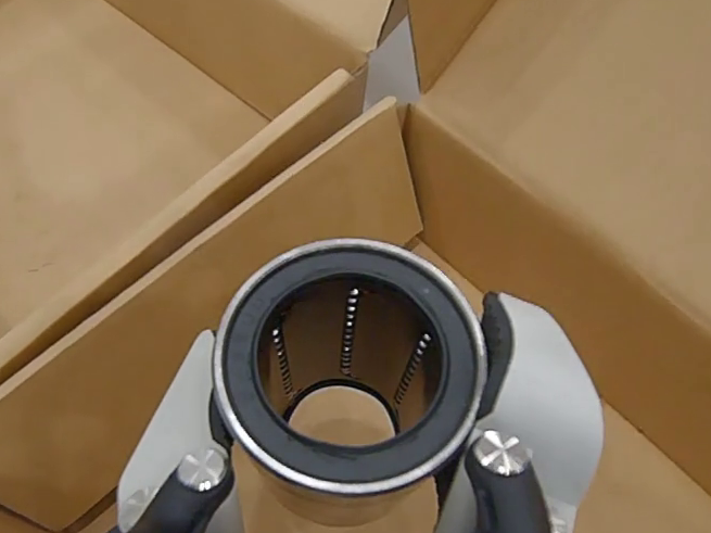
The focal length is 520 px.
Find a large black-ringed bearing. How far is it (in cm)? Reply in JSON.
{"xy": [410, 291], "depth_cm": 10.3}
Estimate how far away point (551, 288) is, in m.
0.19
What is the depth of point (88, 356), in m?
0.17
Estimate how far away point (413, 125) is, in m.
0.19
